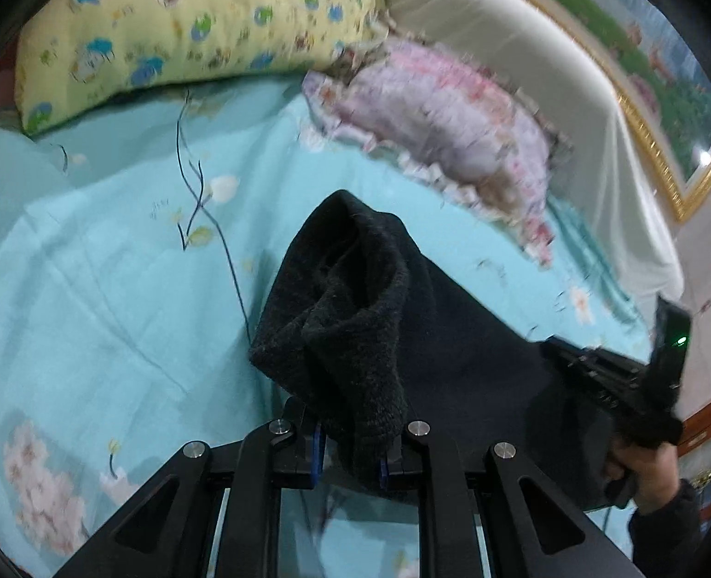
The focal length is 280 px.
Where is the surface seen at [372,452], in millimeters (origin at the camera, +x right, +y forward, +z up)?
(5, 72, -47)

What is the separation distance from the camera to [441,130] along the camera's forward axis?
1.048ft

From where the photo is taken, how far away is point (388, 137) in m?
0.32

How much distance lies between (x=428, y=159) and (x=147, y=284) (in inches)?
13.72

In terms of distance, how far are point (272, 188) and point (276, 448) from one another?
0.17 meters

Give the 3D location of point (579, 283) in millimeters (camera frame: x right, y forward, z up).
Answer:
(467, 456, 17)

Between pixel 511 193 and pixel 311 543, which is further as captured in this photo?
pixel 511 193

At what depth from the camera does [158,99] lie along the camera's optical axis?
6.77 inches

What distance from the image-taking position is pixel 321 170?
0.24m

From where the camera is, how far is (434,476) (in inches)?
2.21

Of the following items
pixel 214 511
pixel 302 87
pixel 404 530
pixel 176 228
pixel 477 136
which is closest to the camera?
pixel 214 511

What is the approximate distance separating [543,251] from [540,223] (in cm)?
5.0

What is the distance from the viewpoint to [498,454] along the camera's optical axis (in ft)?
0.20

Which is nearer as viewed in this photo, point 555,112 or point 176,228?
point 176,228

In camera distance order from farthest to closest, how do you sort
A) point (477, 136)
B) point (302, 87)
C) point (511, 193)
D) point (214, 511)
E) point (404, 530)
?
point (511, 193) → point (477, 136) → point (302, 87) → point (404, 530) → point (214, 511)

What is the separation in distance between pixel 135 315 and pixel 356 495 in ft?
0.46

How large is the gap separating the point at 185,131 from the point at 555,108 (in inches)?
22.80

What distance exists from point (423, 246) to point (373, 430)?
20.6cm

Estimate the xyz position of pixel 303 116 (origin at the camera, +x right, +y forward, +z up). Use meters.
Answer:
(-0.052, 0.249, 0.178)

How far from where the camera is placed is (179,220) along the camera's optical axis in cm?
14.6

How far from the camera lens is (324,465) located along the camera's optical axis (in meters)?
0.12

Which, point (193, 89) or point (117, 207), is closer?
point (117, 207)

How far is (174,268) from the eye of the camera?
130 mm
